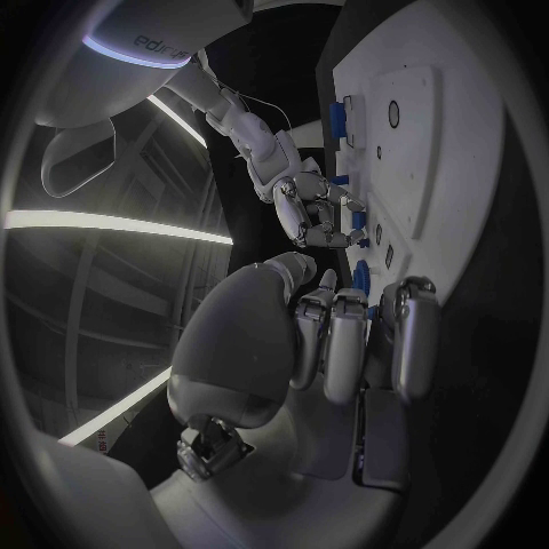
What's the distance from my viewpoint to point (x=217, y=271), in m? Leave out the unit. Answer: 3.83
Now find how far point (x=190, y=168) is from point (x=214, y=268). (in m) Leave out the unit. Answer: 2.02
What depth would a depth sensor at the camera report for point (x=214, y=268), in m? Leave out the unit. Answer: 3.79
the depth at point (x=188, y=145), in m? Leave out the unit. Answer: 2.57
Determine whether point (x=190, y=168) is positioned at a distance of less than 1 metre from the camera. Yes or no? Answer: No
depth of point (x=264, y=213)
(in m) Leave out the unit. Answer: 1.59
How far is point (x=166, y=304) from where the picture was taken, in m? Leave out the unit. Answer: 2.20
So how far away from us is point (x=164, y=325) in this picture, in m? Leave out the unit. Answer: 2.24
